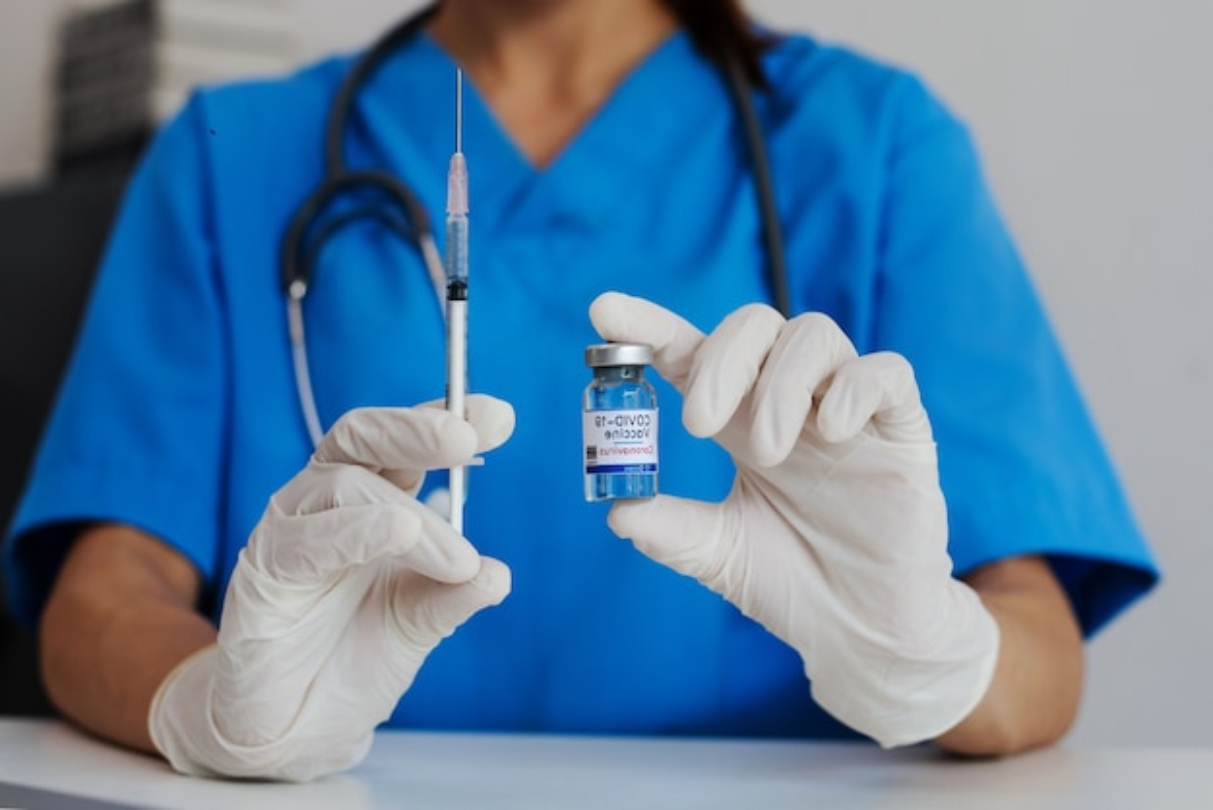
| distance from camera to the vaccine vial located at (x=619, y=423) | 24.6 in |
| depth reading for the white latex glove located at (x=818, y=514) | 26.9 in |
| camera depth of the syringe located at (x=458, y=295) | 25.6 in |
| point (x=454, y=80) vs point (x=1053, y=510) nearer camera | point (x=1053, y=510) |
